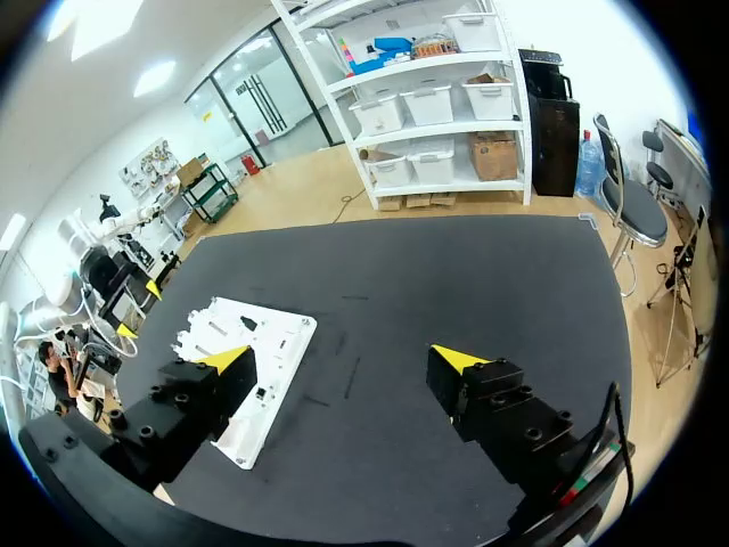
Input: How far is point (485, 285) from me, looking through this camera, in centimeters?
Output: Approximately 28.8 cm.
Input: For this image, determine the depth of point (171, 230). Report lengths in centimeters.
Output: Around 310.3 cm.
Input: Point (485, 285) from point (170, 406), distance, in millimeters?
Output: 336 mm or so.
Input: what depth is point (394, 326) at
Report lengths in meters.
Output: Looks like 0.305 m.
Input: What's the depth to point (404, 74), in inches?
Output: 48.8 in.
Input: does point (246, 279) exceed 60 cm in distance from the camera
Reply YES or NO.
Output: NO
